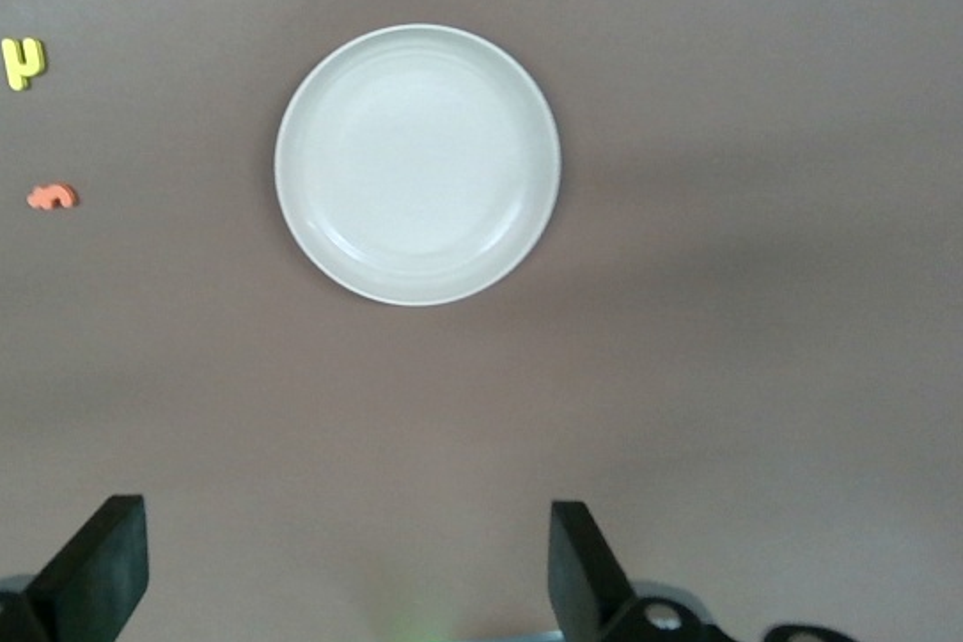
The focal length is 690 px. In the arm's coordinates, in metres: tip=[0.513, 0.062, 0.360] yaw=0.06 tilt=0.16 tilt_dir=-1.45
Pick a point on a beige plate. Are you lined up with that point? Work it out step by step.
Beige plate: at (417, 164)
Going straight down, the gripper lands at: (375, 214)
Offset right in the picture ≈ 0.031 m
Offset up in the picture ≈ 0.036 m
Picture right, in the arm's axes = (cos(yaw), sin(yaw)) = (cos(0.06), sin(0.06)) = (0.998, 0.060)
Picture up, in the arm's axes = (-sin(yaw), cos(yaw)) = (-0.060, 0.998)
Move = offset right × picture right + offset up × picture up = 0.031 × (0.998, 0.060) + 0.036 × (-0.060, 0.998) = (0.029, 0.038) m
Goal = tip + move = (0.513, 0.062) + (0.029, 0.038) = (0.542, 0.100) m
Length of the move = √(0.029² + 0.038²) = 0.048 m
Lined up (within 0.02 m)? 0.048 ≥ 0.02, so no
